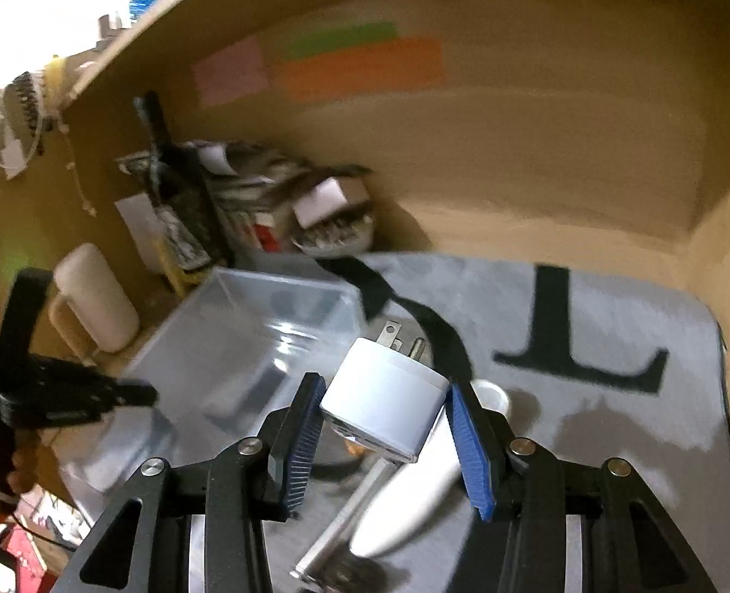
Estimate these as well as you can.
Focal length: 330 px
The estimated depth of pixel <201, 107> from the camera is 44 centimetres.
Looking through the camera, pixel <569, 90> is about 25 centimetres away.
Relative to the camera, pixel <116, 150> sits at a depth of 38 centimetres.
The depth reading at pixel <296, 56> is 34 centimetres.
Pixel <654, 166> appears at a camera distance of 25 centimetres.
